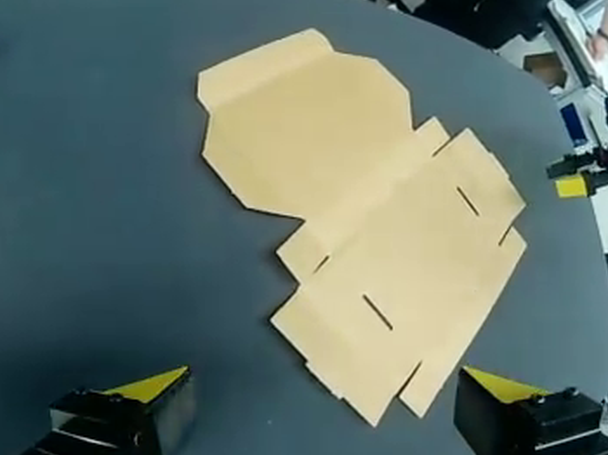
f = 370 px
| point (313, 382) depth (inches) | 11 |
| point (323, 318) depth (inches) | 12 |
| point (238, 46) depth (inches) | 15 |
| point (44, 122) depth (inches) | 11 |
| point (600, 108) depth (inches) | 94 |
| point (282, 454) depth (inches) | 10 |
